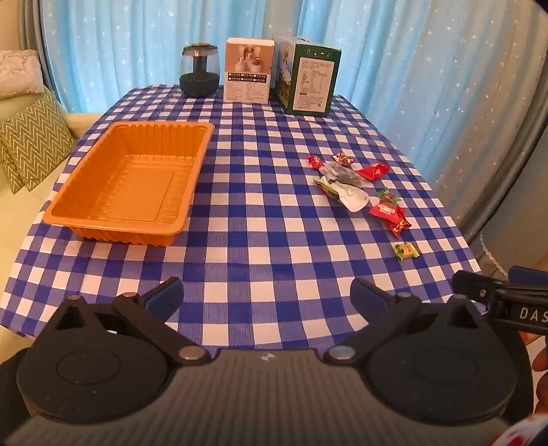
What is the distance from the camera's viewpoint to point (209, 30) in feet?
2.553

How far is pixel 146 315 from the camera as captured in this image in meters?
0.074

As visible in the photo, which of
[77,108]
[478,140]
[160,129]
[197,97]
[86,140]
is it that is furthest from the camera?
[77,108]

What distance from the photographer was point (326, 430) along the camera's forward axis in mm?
35

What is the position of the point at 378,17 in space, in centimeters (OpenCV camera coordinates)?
(42.2, -75.4, 67.5)

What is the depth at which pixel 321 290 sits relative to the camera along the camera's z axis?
30.8 cm

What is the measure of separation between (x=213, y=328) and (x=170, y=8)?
111.1 centimetres

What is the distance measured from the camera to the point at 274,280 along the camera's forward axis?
313mm

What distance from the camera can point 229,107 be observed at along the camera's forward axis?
0.658m

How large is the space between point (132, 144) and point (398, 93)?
96.4 cm

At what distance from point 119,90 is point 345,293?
1.295 metres

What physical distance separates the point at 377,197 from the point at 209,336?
1.243 ft

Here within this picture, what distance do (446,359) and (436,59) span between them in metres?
1.095

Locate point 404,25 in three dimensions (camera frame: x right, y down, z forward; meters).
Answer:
(0.510, -0.709, 0.643)

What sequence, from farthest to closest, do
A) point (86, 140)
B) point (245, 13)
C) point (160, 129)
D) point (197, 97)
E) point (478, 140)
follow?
point (478, 140)
point (245, 13)
point (197, 97)
point (86, 140)
point (160, 129)

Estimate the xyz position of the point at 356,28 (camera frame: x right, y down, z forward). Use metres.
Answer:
(0.317, -0.665, 0.685)

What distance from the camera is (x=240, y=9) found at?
2.457ft

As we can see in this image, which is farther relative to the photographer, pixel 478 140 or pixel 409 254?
pixel 478 140

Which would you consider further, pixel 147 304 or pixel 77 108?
pixel 77 108

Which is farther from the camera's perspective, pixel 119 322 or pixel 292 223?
pixel 292 223

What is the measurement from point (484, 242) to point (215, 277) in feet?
4.486

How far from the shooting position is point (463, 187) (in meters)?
1.039

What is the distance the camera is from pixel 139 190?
396mm
